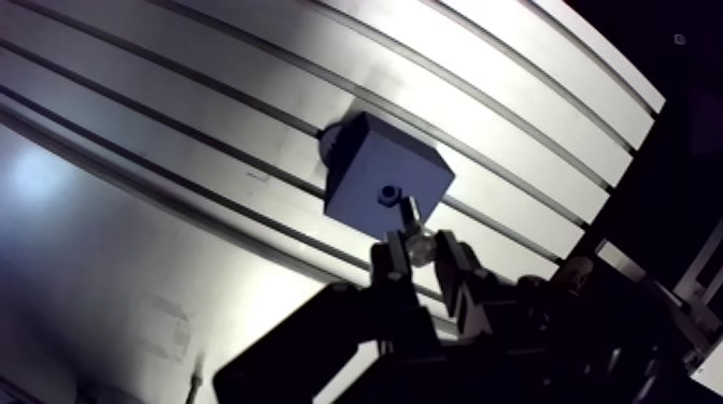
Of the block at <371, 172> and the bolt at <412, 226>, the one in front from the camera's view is the bolt.
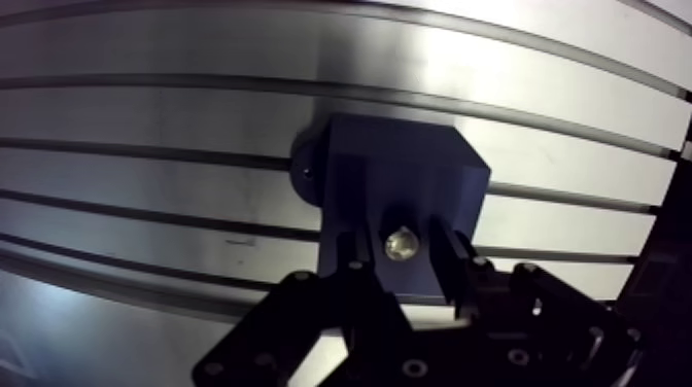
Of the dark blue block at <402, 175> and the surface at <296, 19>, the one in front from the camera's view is the dark blue block at <402, 175>.
